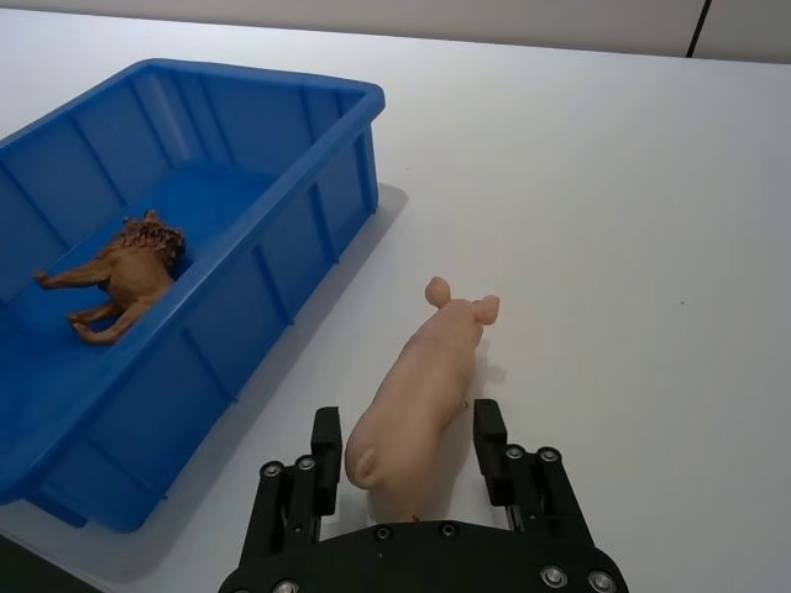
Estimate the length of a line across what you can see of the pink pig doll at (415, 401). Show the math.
True span ≈ 8.2 cm
Edges: (375, 498), (459, 299)
Span in the image = sqrt((459 - 375)^2 + (498 - 299)^2) = 216 px
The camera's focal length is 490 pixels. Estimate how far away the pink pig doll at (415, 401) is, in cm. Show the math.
Depth = focal length * true span / span in the image = 490 * 8.2 / 216 = 18.6 cm
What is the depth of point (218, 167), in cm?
34.7
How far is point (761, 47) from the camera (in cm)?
39.4
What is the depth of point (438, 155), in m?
0.344
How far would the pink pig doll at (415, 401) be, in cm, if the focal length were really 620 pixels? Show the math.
Depth = focal length * true span / span in the image = 620 * 8.2 / 216 = 23.5 cm
